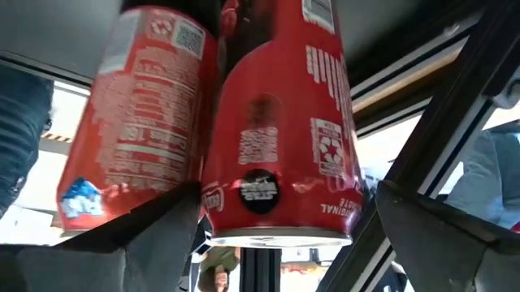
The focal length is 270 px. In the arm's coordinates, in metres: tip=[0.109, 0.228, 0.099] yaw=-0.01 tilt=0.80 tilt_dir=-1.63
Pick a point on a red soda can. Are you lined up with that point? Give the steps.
Red soda can: at (282, 195)
Where the gripper would land, going straight down: (293, 5)
Offset right in the picture ≈ -0.005 m
Offset up in the picture ≈ 0.024 m, after correcting for the viewing angle (in raw pixels, the point is below the landing spot)
Picture right, in the arm's axes = (cos(yaw), sin(yaw)) = (cos(-0.01), sin(-0.01)) = (1.000, -0.010)
Picture up, in the arm's axes = (-sin(yaw), cos(yaw)) = (0.010, 1.000)
Move = offset right × picture right + offset up × picture up = -0.005 × (1.000, -0.010) + 0.024 × (0.010, 1.000) = (-0.005, 0.024) m
New position = tip + move = (0.109, 0.228) + (-0.005, 0.024) = (0.104, 0.252) m
Distance to move = √((-0.005)² + 0.024²) = 0.025 m
Lined up (within 0.02 m)? 0.025 ≥ 0.02, so no
